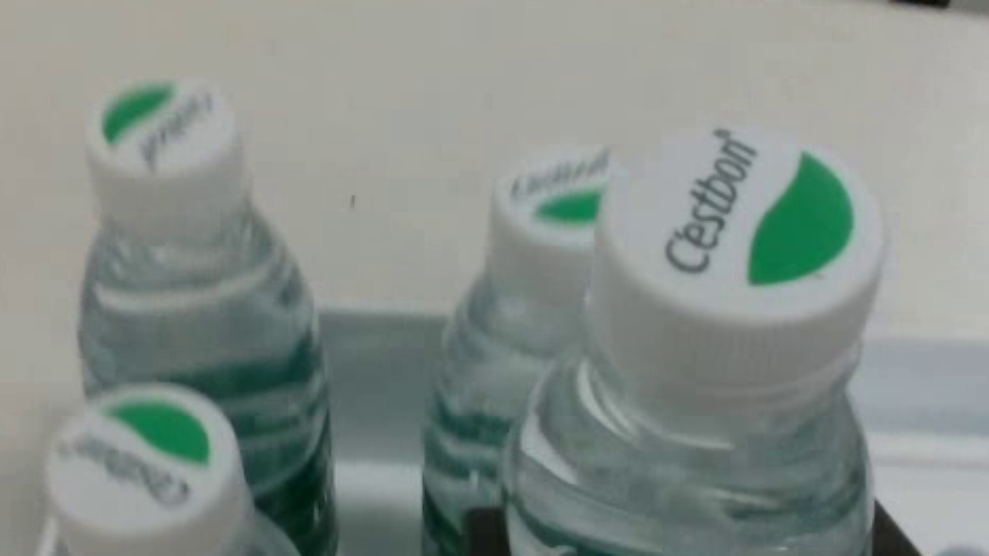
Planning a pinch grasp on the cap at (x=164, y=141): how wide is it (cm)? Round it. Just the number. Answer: 3
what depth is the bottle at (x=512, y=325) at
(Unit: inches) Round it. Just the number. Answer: 11
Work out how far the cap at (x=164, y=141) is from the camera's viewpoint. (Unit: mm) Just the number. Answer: 264
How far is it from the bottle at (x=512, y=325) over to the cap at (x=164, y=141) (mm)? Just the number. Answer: 82
